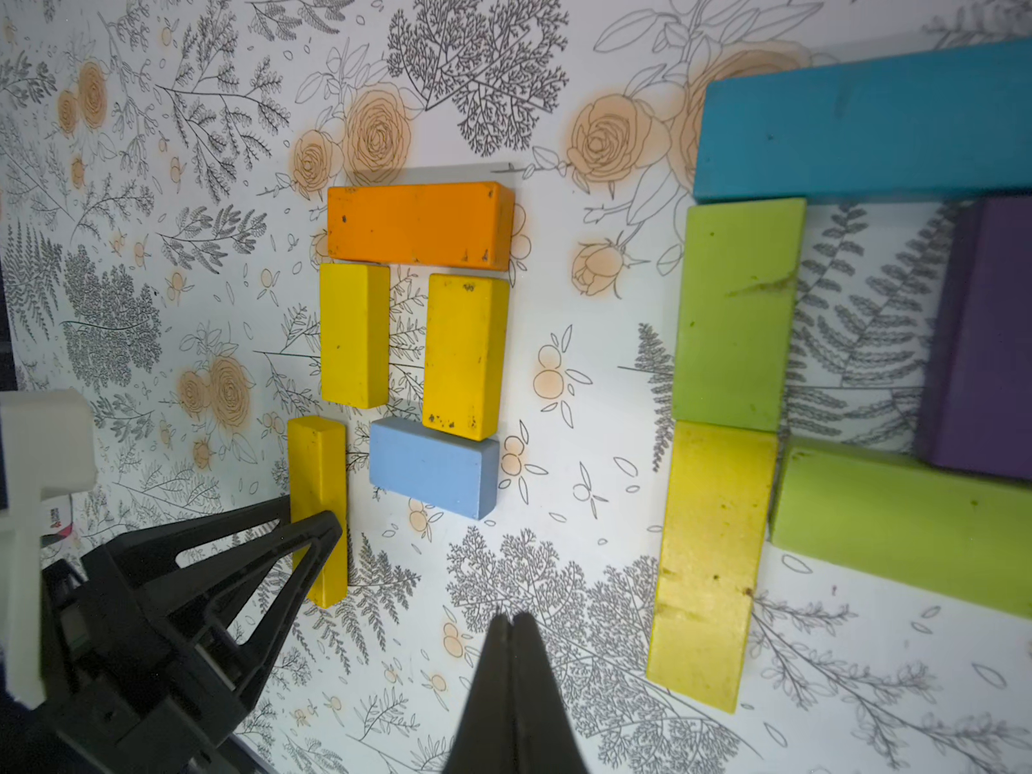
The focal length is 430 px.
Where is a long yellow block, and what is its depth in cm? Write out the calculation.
Location: (721, 458)
Edges: (693, 697), (728, 428)
Size in pixels = √((728 − 693)² + (697 − 428)²) = 271 px
Real size ≈ 8.7 cm
Distance from the camera = focal length × real size ÷ size in pixels = 430 × 8.7 ÷ 271 = 13.8 cm
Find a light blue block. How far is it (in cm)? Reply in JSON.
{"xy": [979, 119], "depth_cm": 9.9}
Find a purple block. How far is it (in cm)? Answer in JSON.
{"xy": [1018, 291], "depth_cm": 9.9}
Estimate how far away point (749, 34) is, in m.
0.127
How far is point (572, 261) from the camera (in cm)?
16.0
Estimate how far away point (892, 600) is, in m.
0.130
